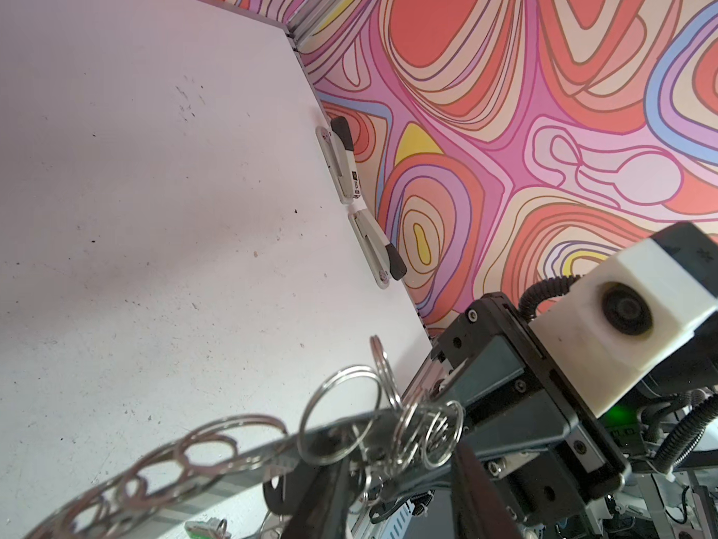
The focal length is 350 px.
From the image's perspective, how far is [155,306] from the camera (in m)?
0.393

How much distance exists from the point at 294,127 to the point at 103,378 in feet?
1.564

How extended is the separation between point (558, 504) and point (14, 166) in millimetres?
483

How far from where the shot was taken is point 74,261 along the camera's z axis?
14.07 inches

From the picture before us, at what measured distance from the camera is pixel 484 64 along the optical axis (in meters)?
0.616

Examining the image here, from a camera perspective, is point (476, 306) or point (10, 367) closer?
point (476, 306)

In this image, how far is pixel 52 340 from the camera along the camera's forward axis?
328mm

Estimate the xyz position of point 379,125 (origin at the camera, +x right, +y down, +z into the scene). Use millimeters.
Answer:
(50, -298, 767)

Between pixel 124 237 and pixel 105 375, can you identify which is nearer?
pixel 105 375

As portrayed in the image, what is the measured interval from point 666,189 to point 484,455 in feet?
2.063

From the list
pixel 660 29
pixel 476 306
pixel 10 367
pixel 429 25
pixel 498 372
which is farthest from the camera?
pixel 429 25

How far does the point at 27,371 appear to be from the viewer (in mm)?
312

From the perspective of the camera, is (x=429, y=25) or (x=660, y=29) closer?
(x=660, y=29)

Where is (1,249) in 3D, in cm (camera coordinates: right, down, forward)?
(-29.2, -1.5, 32.5)

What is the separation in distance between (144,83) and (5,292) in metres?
0.280

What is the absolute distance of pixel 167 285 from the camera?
40.9 centimetres

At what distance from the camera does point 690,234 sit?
110mm

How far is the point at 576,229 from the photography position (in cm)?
60.7

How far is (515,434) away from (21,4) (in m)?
0.579

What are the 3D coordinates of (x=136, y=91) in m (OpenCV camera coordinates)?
(-0.267, -0.203, 0.458)

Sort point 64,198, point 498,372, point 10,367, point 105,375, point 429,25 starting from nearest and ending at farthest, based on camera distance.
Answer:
1. point 498,372
2. point 10,367
3. point 105,375
4. point 64,198
5. point 429,25

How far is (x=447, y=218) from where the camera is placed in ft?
2.431

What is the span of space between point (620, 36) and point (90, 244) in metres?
0.754
